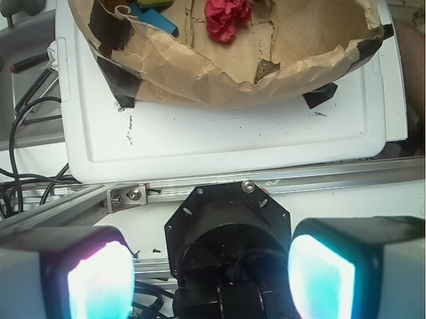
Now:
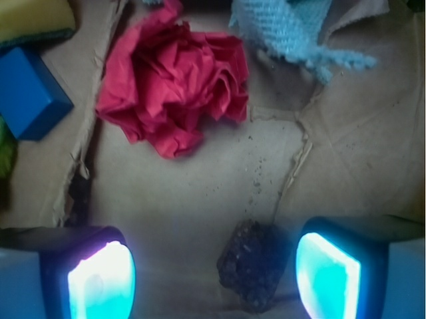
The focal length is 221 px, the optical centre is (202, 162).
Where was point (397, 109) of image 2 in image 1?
[305, 9]
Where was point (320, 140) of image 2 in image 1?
[279, 27]
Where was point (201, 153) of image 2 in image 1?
[235, 42]
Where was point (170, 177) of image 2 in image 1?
[224, 55]
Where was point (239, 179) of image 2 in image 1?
[252, 49]
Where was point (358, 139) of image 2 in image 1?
[293, 24]
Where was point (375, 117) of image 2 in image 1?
[298, 14]
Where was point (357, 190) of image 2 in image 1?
[298, 43]
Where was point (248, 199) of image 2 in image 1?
[258, 57]
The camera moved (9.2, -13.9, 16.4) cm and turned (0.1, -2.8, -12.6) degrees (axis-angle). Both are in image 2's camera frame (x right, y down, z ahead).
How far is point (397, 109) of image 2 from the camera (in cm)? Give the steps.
Match in image 1: (305, 9)
Lens distortion: too large to triangulate
Estimated depth ~ 10.3 cm
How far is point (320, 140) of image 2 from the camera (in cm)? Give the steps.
Match in image 1: (279, 27)
Lens distortion: too large to triangulate
Estimated depth ~ 11.1 cm
